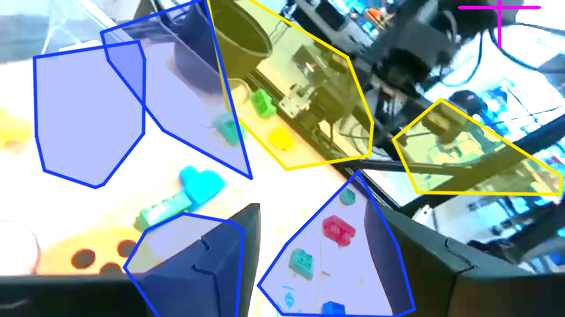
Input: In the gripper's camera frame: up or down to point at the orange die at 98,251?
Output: down
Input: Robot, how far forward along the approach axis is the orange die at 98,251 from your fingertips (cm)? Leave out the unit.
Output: 9.7
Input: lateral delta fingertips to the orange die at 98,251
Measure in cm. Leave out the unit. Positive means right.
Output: -16.4
